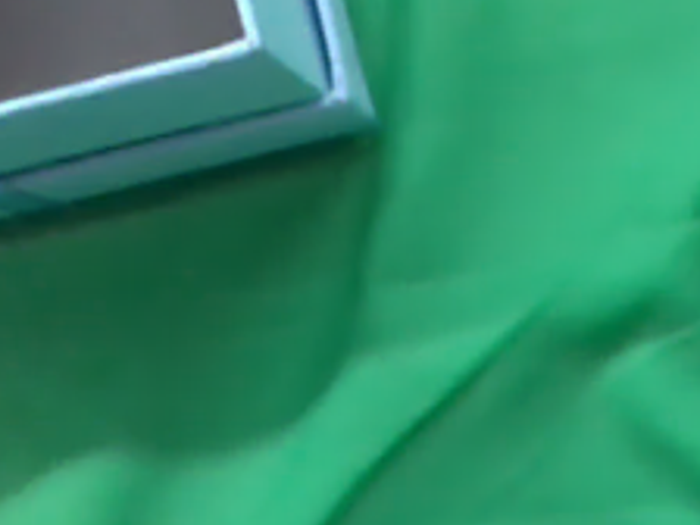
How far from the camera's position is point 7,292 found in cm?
33.8

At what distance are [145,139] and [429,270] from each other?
6.7cm

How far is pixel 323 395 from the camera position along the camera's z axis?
322 millimetres

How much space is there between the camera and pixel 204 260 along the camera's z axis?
12.98 inches

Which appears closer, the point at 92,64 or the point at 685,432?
the point at 685,432

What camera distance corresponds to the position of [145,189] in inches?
13.11

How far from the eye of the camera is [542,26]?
319mm

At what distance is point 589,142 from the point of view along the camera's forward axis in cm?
31.5

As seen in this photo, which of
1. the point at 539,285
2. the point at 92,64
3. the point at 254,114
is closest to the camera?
the point at 254,114

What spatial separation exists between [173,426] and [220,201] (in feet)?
0.169

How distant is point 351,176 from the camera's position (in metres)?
0.324

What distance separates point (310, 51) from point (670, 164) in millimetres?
83

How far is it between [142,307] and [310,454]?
0.165 feet

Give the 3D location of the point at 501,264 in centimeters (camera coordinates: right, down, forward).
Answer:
(3.3, 0.0, 31.6)

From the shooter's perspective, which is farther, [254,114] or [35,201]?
[35,201]

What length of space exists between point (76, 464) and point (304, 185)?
8.1 centimetres

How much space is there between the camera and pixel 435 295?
0.318 meters

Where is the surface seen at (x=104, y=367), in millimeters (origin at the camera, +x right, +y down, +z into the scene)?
(-54, 24, 333)

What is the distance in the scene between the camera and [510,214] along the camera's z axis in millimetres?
317

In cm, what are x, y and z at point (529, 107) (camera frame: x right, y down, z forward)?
(4.0, -3.5, 31.8)

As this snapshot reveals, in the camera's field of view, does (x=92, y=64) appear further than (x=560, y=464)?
Yes

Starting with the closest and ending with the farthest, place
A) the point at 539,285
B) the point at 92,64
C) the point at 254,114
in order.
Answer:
the point at 254,114
the point at 539,285
the point at 92,64
